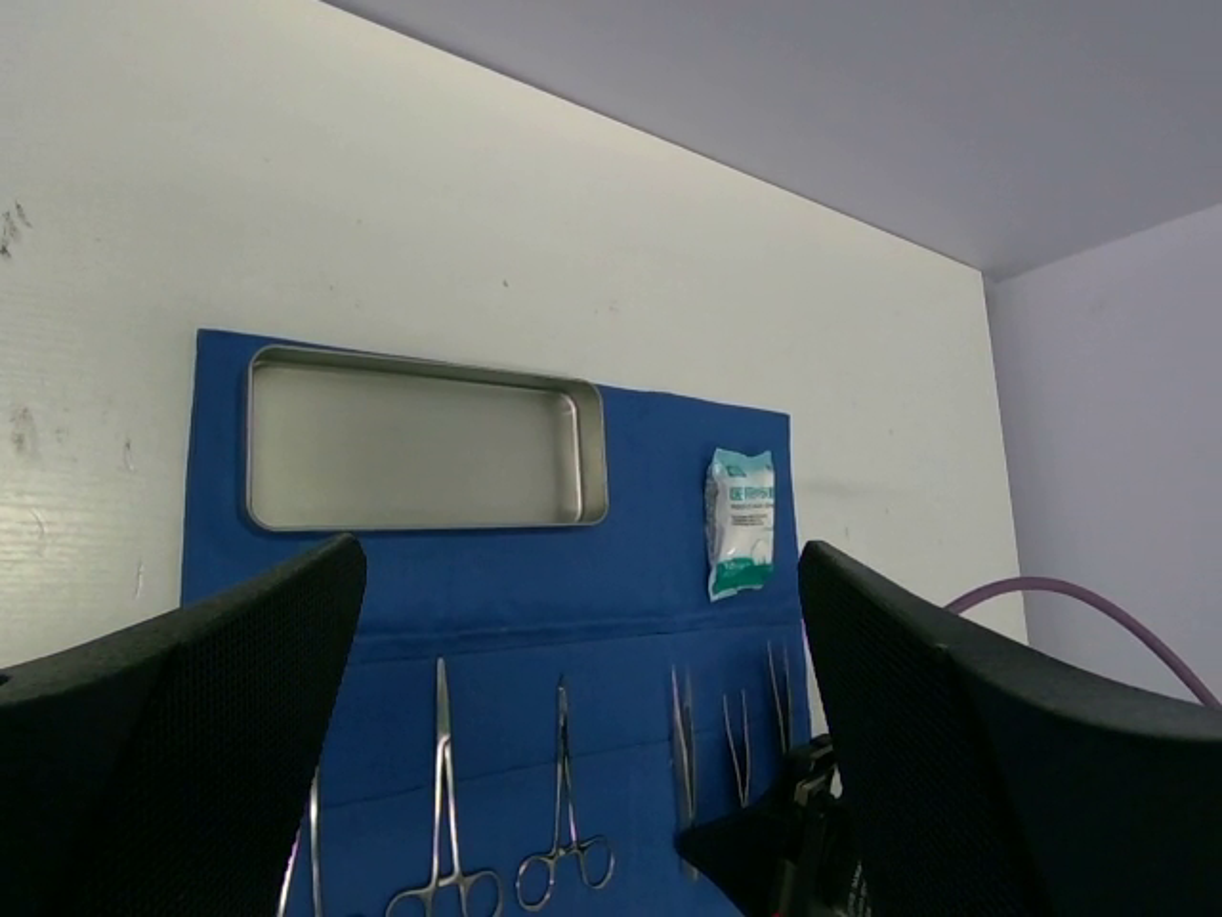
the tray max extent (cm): 21.0
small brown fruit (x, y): can't see any small brown fruit
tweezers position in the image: 741,782
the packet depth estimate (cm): 51.5
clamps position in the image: 443,738
